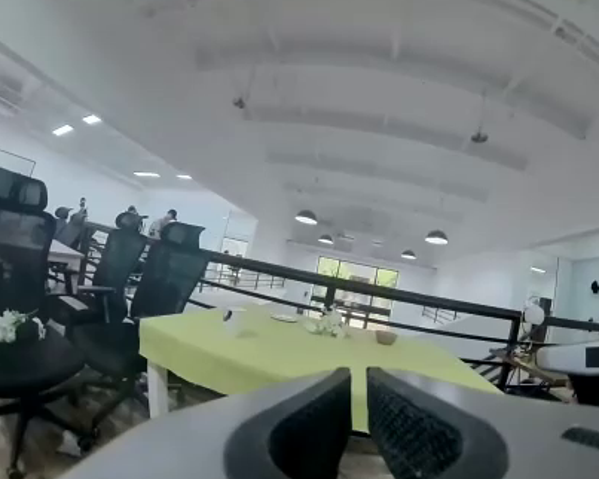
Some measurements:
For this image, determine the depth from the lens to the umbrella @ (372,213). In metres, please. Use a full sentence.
This photo doesn't show any umbrella.
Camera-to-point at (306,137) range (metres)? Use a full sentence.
Relative to the camera, the point at (306,137) sits at a depth of 4.48 m.
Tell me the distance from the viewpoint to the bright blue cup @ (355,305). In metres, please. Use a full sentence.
The camera can't see the bright blue cup from here.
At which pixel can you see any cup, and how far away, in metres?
(231,319), 0.72 m
